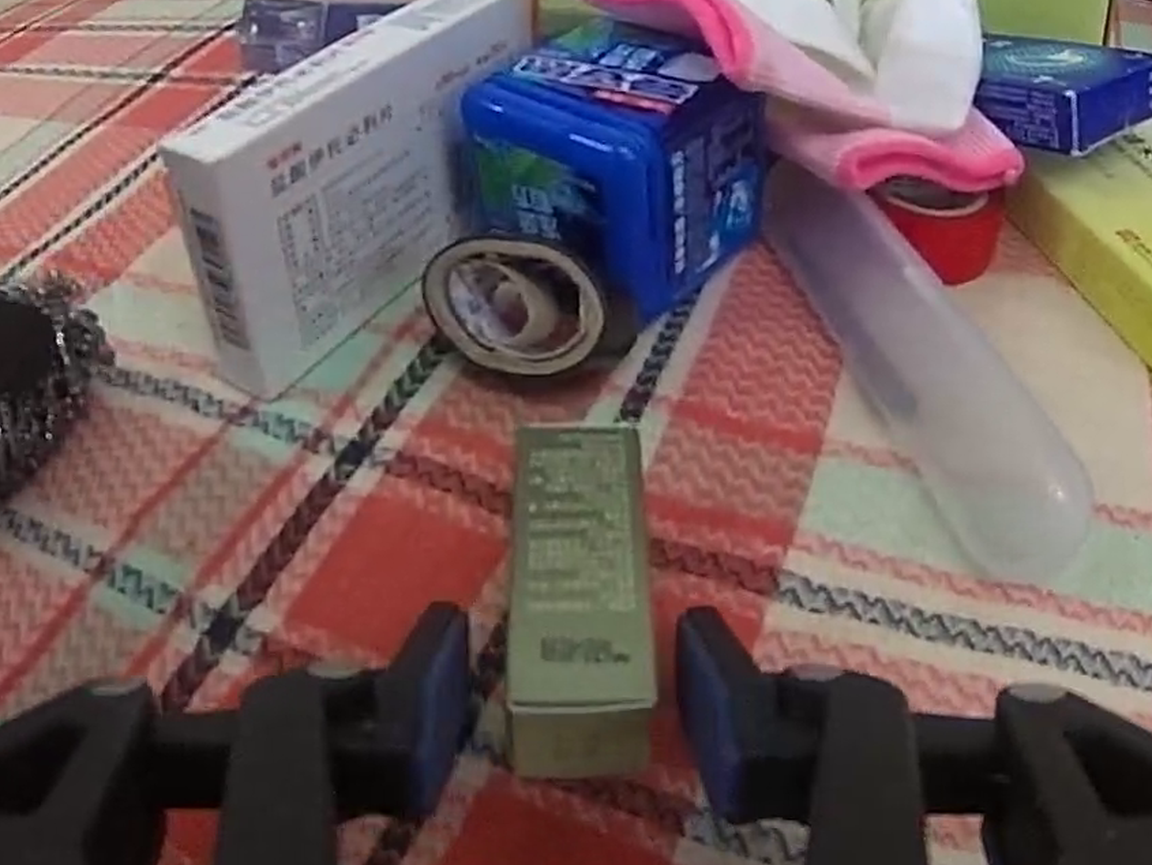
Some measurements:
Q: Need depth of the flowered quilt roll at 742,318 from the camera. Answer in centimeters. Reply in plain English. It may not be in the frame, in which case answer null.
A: null
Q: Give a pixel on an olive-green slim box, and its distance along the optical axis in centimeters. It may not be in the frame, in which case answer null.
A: 578,591, 14.0 cm
